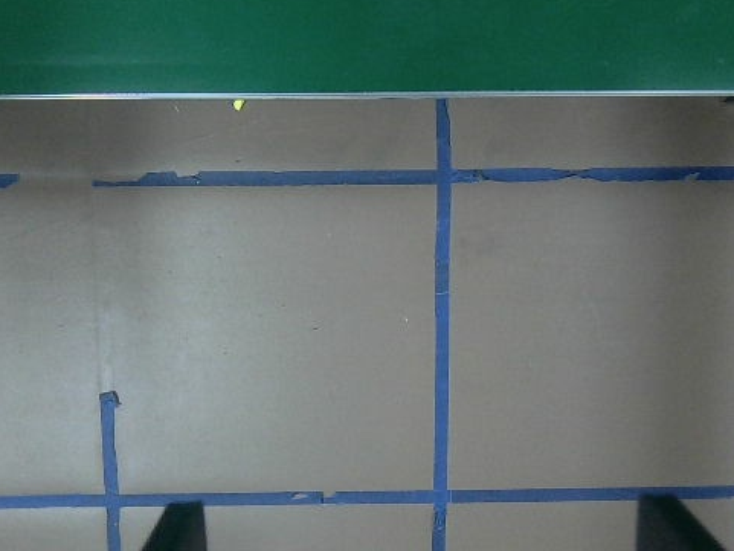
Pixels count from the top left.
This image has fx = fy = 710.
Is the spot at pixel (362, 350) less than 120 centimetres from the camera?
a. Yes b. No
a. Yes
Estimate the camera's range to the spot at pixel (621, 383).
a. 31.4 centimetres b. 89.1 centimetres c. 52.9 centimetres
c. 52.9 centimetres
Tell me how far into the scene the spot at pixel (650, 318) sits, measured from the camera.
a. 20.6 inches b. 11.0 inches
a. 20.6 inches
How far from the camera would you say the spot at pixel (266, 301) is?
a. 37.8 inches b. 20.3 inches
b. 20.3 inches
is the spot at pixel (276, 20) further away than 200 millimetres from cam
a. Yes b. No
a. Yes
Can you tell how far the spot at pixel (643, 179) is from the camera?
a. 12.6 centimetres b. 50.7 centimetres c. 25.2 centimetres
b. 50.7 centimetres
